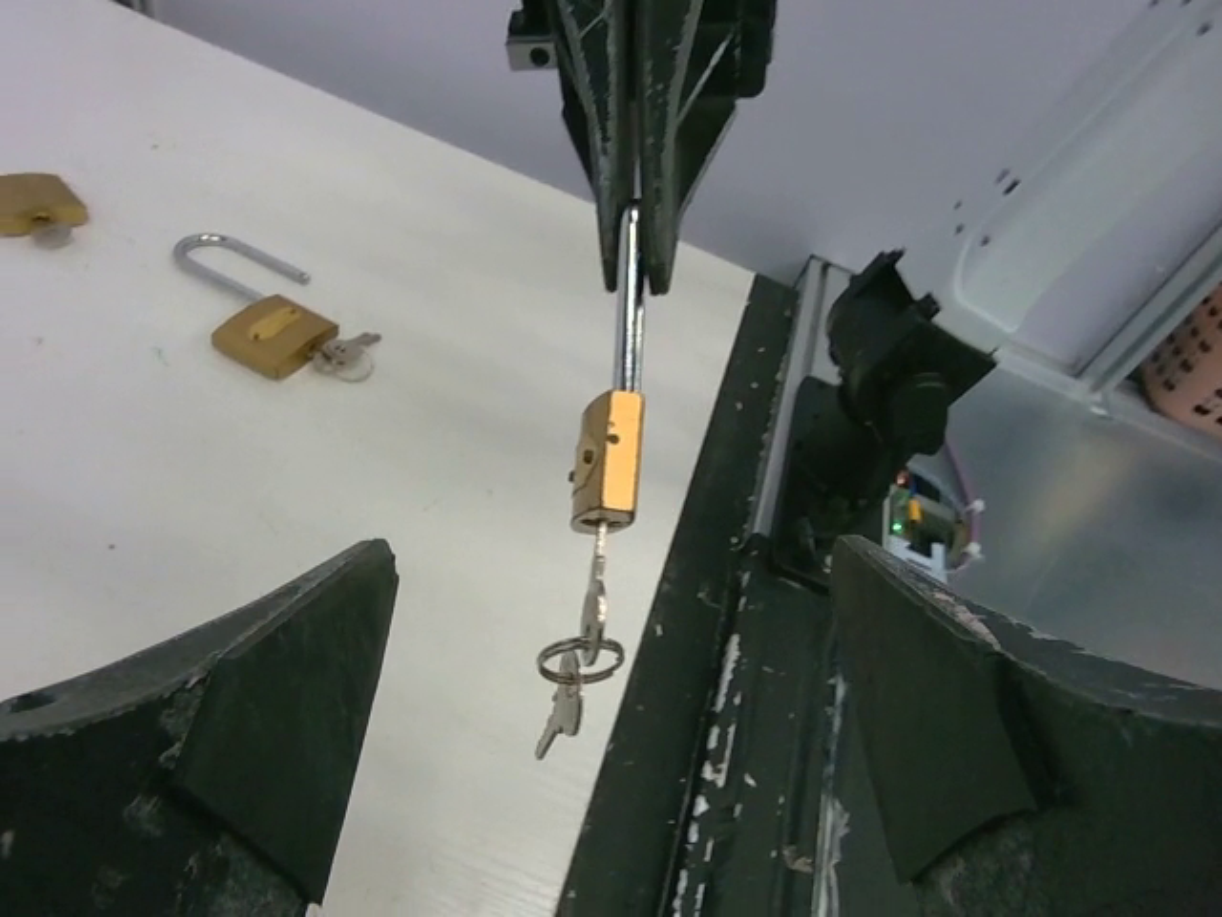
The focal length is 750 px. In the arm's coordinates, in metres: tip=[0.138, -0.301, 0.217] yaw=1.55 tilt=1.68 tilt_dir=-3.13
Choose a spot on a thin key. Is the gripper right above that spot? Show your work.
Thin key: pixel (566, 702)
Spot straight below the gripper: (480, 877)
Gap right in the picture ≈ 0.000 m
Gap up in the picture ≈ -0.009 m (measured in the arm's xy plane; from this camera angle, the point appears above the landing spot)
Picture right, in the arm's axes = (cos(yaw), sin(yaw)) = (cos(1.55), sin(1.55)) = (0.021, 1.000)
Picture up, in the arm's axes = (-sin(yaw), cos(yaw)) = (-1.000, 0.021)
Move = gap right × picture right + gap up × picture up = 0.000 × (0.021, 1.000) + (-0.009) × (-1.000, 0.021) = (0.009, 0.000) m
Goal = tip + move = (0.138, -0.301) + (0.009, 0.000) = (0.147, -0.301) m
Distance to move = √(0.009² + 0.000²) = 0.009 m
Lined up (within 0.02 m)? 0.009 < 0.02, so yes
